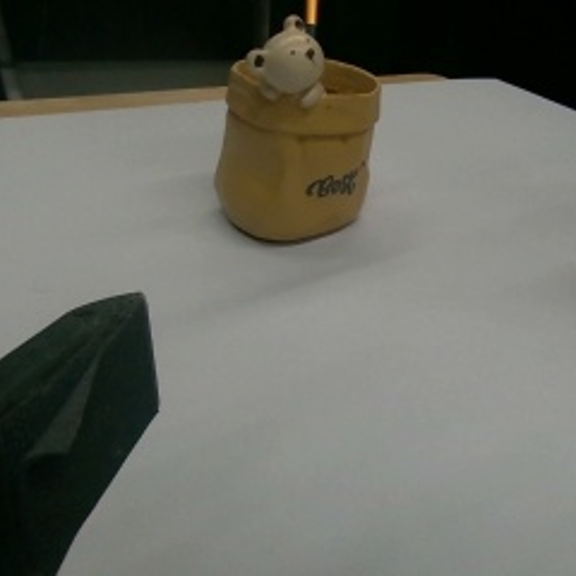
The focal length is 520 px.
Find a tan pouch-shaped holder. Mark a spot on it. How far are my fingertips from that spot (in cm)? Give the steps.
Where the fingertips would meet: at (398, 323), depth ≈ 11.4 cm
Tan pouch-shaped holder: at (291, 174), depth ≈ 25.0 cm
Ahead = object depth - fingertip depth = 25.0 - 11.4 = 13.6 cm
Right of the fingertips ≈ -3.9 cm
Down from the fingertips ≈ -6.3 cm
Straight-line distance = √(ahead² + right² + down²) = √(13.6² + (-3.9)² + (-6.3)²) = 15.5 cm
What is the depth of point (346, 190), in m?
0.276
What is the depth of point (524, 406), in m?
0.204
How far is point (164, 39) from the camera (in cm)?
159.4
